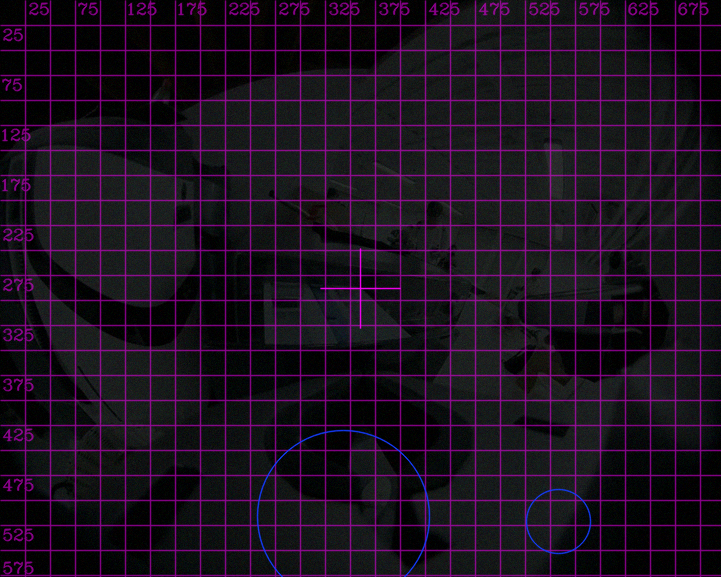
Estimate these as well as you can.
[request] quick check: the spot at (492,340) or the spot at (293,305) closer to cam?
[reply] spot at (293,305)
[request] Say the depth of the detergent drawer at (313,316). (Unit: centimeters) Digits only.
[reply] 21.6
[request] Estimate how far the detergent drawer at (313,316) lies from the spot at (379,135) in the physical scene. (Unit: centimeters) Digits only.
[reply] 353.6
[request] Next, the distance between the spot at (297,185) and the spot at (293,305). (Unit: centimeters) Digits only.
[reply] 151.9
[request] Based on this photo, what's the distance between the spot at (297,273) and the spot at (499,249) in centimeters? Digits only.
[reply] 664.7
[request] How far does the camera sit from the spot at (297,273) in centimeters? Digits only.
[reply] 22.8
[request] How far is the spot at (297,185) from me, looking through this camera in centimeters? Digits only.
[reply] 134.3
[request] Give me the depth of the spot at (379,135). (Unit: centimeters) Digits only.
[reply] 241.4
